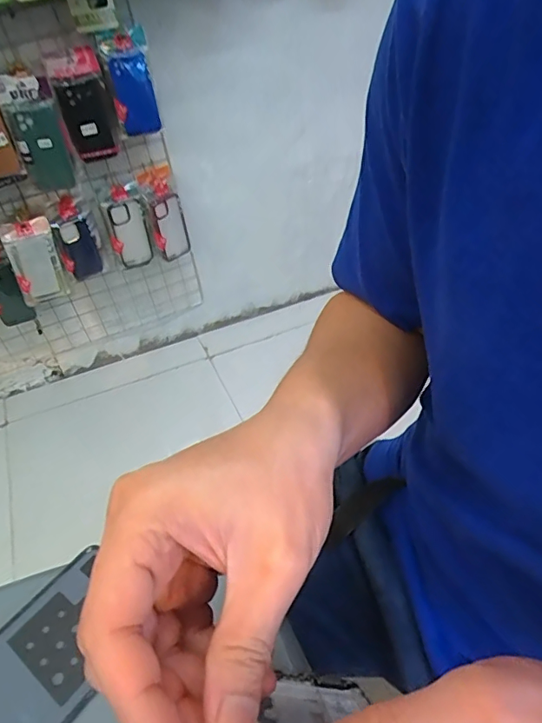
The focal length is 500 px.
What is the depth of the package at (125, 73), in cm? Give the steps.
Endpoints: (118, 31), (147, 135)
Real size ≈ 22.6 cm
Apparent size = sqrt((147 - 118)^2 + (135 - 31)^2) = 108 px
Distance = focal length * real size / apparent size = 500 * 22.6 / 108 = 104.6 cm
